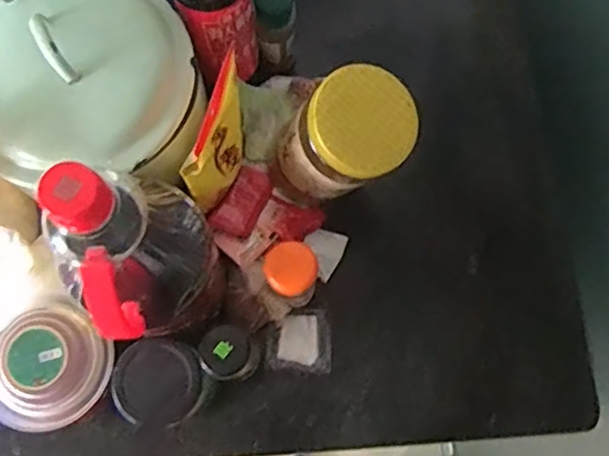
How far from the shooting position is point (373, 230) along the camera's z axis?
605mm

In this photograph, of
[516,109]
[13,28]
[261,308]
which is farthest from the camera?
[516,109]

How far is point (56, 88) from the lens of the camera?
44.8 cm

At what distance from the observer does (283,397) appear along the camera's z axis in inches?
22.10

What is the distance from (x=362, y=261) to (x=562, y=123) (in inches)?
8.93

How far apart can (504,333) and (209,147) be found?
0.32 meters

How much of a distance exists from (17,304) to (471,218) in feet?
1.35

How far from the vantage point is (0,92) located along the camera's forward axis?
450 millimetres

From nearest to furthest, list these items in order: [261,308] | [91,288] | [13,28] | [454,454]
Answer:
1. [91,288]
2. [13,28]
3. [261,308]
4. [454,454]

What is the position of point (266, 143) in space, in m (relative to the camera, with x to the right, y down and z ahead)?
(-0.036, -0.081, 0.600)

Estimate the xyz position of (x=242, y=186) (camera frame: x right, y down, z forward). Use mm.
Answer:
(-58, -39, 585)

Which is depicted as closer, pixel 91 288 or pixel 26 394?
pixel 91 288

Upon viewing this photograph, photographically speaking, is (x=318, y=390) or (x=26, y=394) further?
(x=318, y=390)

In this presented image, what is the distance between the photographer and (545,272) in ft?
1.94

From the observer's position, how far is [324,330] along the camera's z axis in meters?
0.58

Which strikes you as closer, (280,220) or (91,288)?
(91,288)

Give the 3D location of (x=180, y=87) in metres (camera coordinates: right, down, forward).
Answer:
(-0.094, -0.107, 0.472)

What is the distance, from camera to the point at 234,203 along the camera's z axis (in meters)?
0.57

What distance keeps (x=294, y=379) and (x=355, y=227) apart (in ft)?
0.50

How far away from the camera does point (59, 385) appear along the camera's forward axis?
46.3 centimetres

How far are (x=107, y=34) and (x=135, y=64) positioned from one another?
31 millimetres

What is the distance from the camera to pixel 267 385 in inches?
22.19

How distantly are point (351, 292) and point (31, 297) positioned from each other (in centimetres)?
28.0
